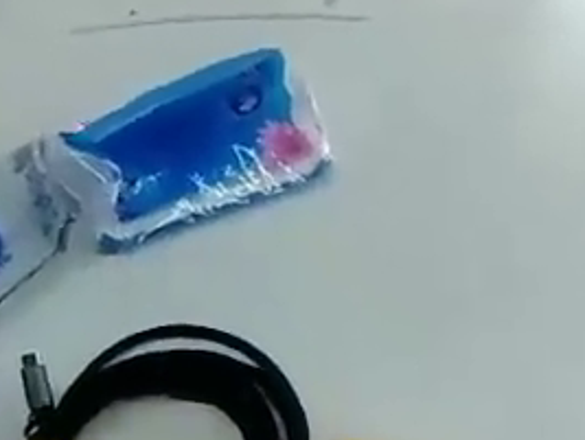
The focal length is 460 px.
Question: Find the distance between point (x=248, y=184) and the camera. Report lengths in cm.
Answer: 23.9 centimetres

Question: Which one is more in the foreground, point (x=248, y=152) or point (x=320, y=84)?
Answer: point (x=248, y=152)

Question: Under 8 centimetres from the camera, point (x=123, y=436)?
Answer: no

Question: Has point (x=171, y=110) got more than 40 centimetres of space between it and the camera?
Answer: no

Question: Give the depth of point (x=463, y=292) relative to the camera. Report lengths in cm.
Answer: 19.9 centimetres

